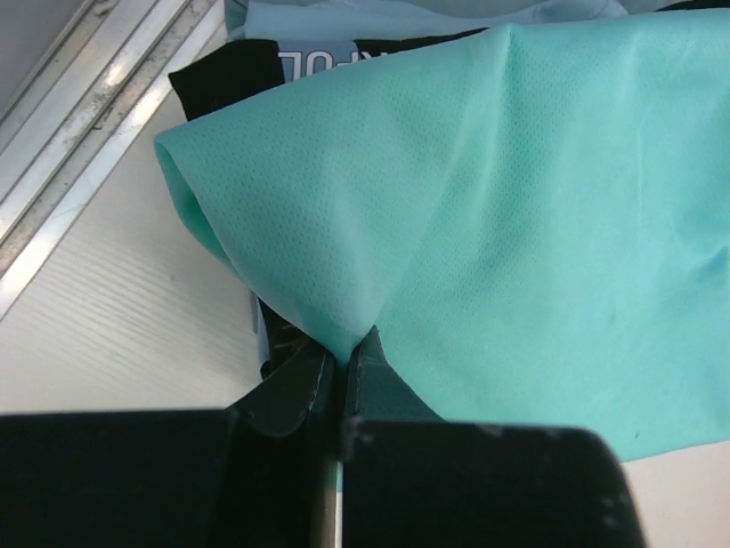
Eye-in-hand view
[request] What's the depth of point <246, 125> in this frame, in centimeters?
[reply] 12 centimeters
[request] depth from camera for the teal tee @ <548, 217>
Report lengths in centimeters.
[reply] 17 centimeters
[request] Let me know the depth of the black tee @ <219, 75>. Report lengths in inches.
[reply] 7 inches
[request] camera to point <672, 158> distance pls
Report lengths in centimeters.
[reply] 18 centimeters
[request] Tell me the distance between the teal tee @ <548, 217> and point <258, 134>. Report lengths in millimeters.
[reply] 110 millimeters
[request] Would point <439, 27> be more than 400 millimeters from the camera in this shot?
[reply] no
